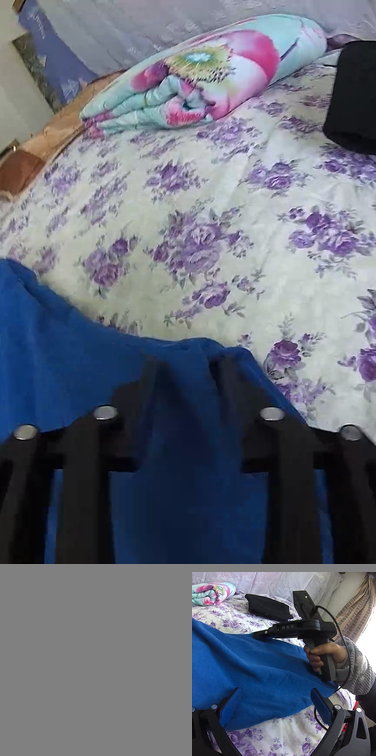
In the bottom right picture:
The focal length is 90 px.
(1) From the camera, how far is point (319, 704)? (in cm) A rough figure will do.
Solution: About 9 cm.
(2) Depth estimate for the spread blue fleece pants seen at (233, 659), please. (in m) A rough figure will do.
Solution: The spread blue fleece pants seen at (233, 659) sits about 0.11 m away.
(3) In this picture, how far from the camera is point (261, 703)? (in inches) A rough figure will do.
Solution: Roughly 4 in from the viewpoint.
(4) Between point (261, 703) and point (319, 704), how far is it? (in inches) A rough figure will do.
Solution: The distance is about 3 in.
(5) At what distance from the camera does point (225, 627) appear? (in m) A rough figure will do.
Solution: Approximately 0.18 m.
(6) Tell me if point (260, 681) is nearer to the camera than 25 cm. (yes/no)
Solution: yes
